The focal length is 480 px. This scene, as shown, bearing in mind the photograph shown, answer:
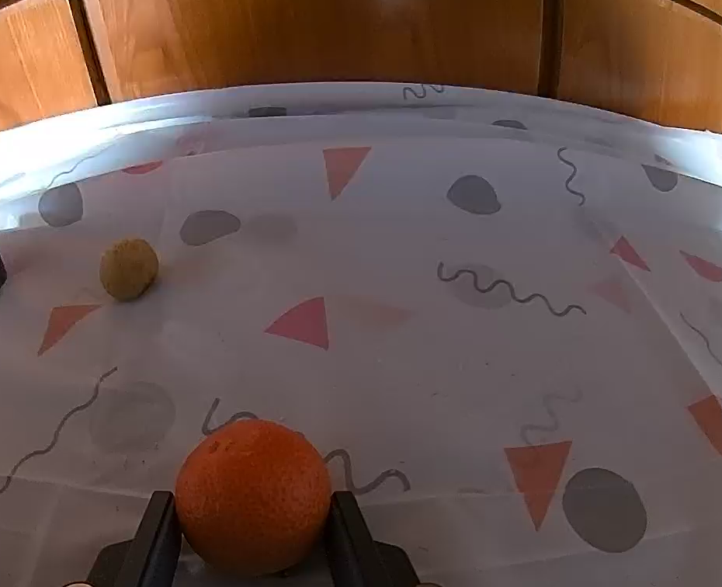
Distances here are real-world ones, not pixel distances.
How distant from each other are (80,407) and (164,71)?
318mm

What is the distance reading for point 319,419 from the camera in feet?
0.469

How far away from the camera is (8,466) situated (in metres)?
0.117

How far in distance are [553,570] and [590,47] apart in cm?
41.6

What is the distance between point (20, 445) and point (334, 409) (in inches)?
4.25

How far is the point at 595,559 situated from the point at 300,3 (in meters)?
0.388

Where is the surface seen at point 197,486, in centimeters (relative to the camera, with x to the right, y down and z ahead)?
(-3.6, 4.3, 9.6)

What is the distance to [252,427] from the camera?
10.8cm

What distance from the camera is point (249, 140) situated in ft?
1.010

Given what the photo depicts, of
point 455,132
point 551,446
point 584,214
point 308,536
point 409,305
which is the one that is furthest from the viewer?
point 455,132

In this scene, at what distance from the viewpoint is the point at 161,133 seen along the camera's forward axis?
1.077 ft

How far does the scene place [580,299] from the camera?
19.9 cm

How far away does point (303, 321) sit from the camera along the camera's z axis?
178mm

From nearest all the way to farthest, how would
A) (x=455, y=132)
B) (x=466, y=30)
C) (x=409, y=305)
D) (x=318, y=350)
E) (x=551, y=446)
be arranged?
(x=551, y=446) → (x=318, y=350) → (x=409, y=305) → (x=455, y=132) → (x=466, y=30)

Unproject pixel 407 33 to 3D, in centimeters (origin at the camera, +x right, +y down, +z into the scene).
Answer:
(4.8, -21.2, 35.0)

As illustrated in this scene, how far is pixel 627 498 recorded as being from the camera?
123 millimetres

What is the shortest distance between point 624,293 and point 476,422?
0.386ft

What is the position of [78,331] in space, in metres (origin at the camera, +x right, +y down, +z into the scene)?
(-0.115, 0.013, 0.171)

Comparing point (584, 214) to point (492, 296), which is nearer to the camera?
point (492, 296)

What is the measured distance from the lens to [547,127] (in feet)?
1.163

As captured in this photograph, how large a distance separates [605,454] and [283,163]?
199 mm

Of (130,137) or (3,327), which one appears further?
(130,137)

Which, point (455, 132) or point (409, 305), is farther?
point (455, 132)
